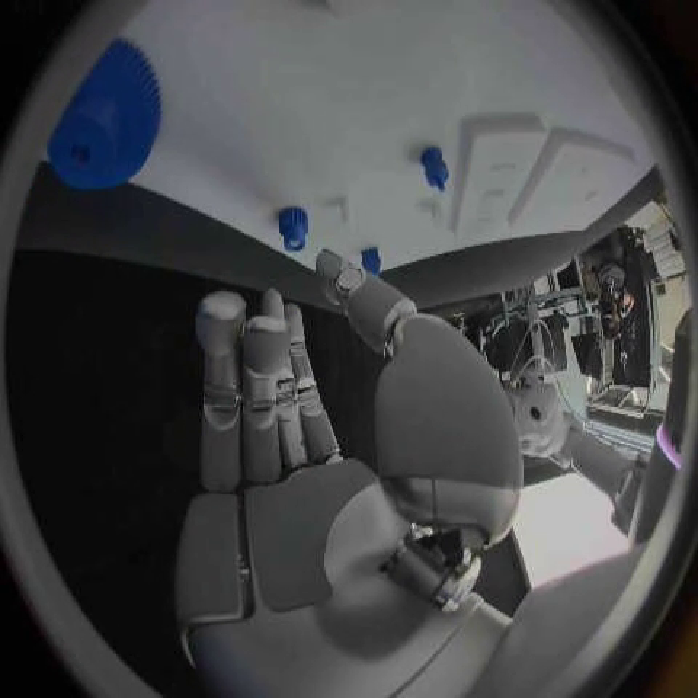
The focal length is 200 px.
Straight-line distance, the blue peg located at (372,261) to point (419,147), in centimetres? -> They're about 11.2 cm apart.
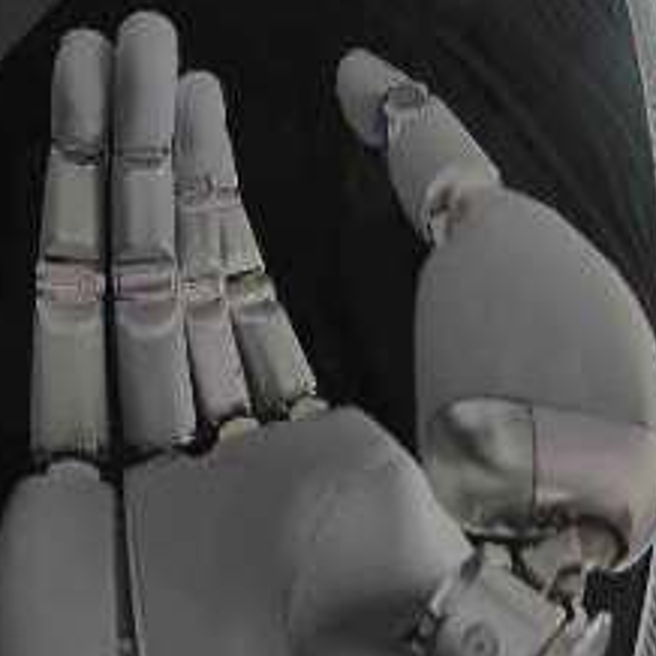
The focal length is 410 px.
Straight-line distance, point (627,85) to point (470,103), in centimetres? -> They're about 145.0 cm apart.
